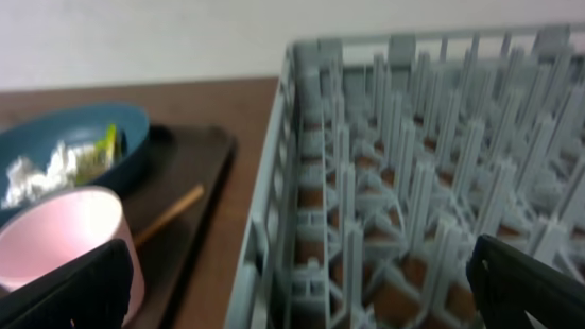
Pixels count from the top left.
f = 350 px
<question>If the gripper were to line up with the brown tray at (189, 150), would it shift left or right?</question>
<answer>left</answer>
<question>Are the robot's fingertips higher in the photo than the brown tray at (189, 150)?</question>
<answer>no</answer>
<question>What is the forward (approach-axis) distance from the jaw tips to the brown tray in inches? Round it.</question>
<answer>13 in</answer>
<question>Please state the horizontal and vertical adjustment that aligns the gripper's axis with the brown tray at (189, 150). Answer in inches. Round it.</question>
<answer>left 5 in, down 5 in</answer>
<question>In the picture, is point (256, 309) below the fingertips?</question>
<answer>yes</answer>
